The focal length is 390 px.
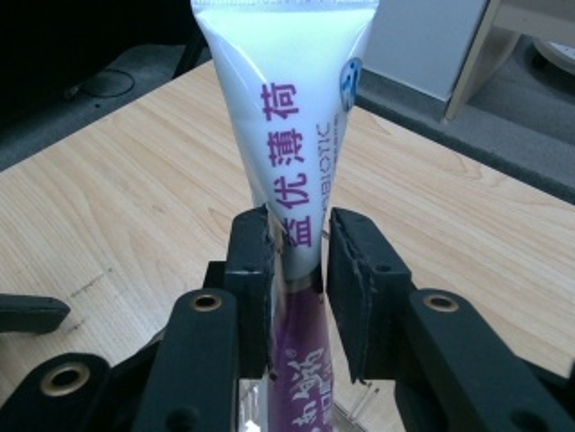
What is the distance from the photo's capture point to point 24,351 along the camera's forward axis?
0.218 metres

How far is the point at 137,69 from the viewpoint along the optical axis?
1.542m

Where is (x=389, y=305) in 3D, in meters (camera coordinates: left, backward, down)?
(-0.019, -0.074, 0.017)

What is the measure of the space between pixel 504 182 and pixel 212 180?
0.759ft

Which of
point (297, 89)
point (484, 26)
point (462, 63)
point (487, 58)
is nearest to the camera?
point (297, 89)

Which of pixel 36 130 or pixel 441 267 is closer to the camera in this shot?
pixel 441 267

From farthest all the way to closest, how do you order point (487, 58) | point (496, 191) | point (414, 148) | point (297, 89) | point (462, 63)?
point (487, 58), point (462, 63), point (414, 148), point (496, 191), point (297, 89)

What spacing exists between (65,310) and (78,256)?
0.054m

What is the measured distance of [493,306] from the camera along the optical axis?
24.8cm

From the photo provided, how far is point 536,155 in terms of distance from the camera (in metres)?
1.219

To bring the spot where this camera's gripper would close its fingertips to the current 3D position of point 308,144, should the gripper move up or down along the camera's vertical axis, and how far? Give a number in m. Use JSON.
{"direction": "up", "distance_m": 0.021}

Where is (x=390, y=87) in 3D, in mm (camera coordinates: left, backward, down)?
(-354, -1366, -443)

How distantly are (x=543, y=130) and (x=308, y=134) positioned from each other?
1.486 metres

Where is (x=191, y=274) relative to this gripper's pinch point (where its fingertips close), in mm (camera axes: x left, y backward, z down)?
(66, -144, 32)

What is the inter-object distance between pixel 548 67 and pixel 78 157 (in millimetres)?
1780

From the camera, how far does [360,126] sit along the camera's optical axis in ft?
1.183

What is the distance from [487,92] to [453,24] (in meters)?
0.396

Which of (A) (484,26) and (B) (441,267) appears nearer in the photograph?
(B) (441,267)

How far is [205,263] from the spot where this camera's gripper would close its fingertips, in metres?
0.162

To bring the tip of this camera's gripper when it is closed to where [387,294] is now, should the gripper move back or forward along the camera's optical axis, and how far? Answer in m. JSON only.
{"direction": "back", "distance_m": 0.039}

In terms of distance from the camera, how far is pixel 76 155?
1.065 feet

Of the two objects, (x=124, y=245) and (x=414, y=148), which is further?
(x=414, y=148)

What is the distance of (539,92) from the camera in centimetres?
143.5

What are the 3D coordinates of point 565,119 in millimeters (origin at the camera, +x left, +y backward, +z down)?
(-915, -1336, -318)

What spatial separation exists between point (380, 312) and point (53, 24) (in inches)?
57.92

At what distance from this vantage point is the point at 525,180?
1148mm

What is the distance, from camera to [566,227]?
29.1cm
